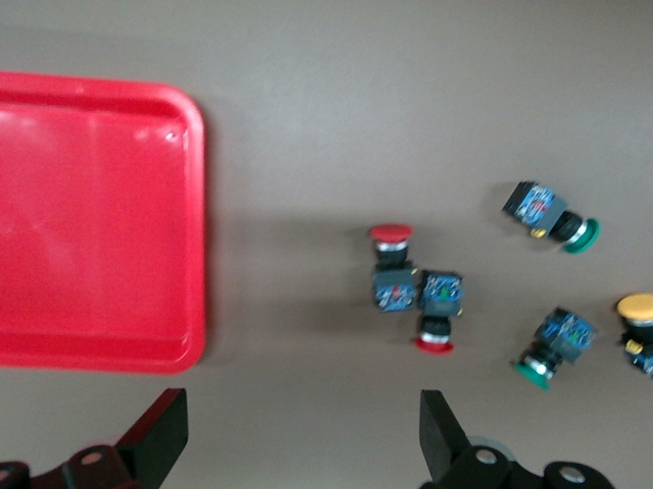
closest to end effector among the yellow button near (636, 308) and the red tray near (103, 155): the red tray
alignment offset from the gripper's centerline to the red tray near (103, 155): 19.8 cm left, 13.1 cm up
